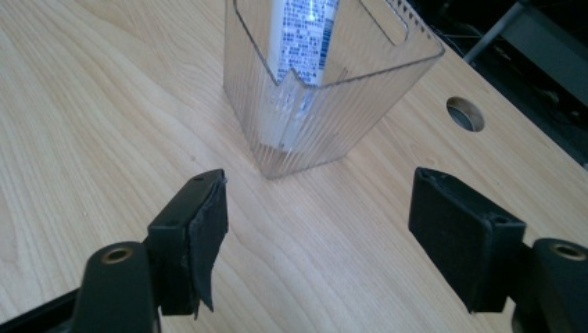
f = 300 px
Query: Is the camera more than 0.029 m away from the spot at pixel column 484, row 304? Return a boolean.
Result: true
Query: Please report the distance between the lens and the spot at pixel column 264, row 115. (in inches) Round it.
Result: 7
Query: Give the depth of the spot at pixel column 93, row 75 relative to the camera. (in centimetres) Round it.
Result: 23
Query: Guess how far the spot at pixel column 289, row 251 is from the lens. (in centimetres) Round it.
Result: 21
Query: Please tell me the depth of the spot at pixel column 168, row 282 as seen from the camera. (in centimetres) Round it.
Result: 7
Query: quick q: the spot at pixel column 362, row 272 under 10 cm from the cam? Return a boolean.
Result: false
